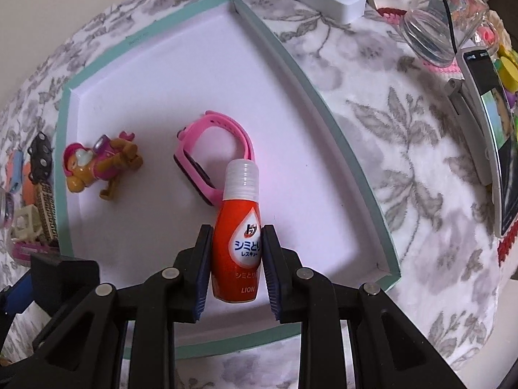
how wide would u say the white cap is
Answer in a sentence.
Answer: My estimate is 1.8 centimeters.
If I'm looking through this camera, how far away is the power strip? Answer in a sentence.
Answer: Its depth is about 16.2 centimeters.
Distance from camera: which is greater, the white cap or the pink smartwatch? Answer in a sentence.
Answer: The pink smartwatch is further away.
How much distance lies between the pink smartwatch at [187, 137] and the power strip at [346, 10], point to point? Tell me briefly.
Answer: roughly 20.3 centimeters
